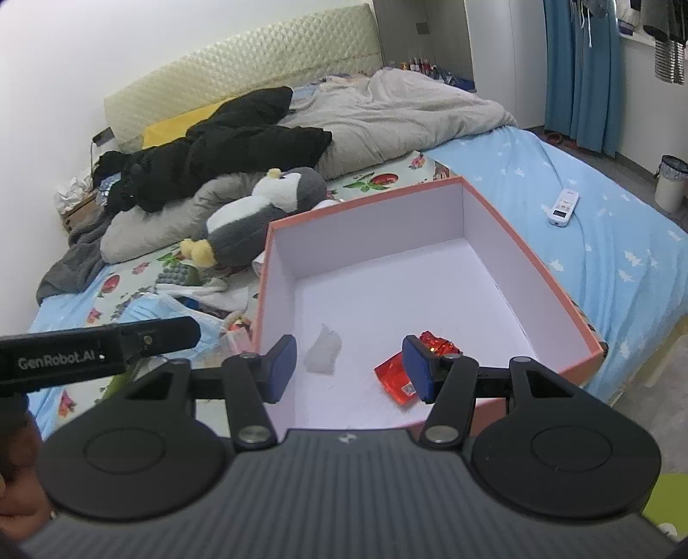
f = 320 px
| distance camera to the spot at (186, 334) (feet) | 0.5 |
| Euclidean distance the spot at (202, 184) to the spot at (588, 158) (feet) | 7.7 |
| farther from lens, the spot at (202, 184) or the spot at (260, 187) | spot at (202, 184) |
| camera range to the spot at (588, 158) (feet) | 5.5 |
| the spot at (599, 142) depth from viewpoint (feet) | 5.2 |
